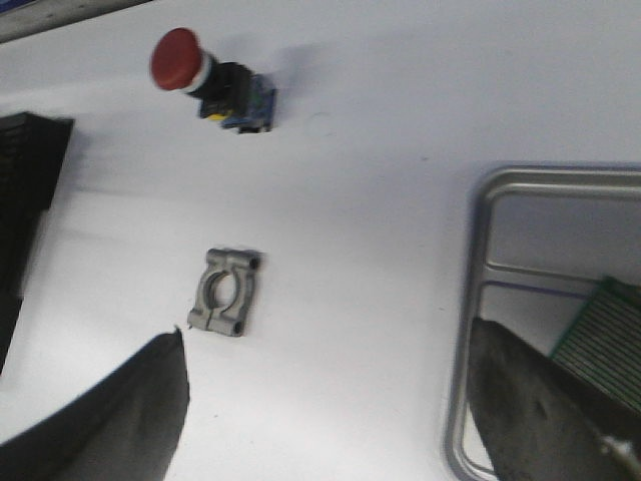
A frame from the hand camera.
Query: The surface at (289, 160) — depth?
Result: About 32.1 centimetres.
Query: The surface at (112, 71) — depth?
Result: About 45.3 centimetres.
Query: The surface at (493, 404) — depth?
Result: About 10.1 centimetres.
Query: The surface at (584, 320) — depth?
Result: About 21.2 centimetres.
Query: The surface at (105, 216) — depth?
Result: About 40.9 centimetres.
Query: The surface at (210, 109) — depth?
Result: About 31.1 centimetres.
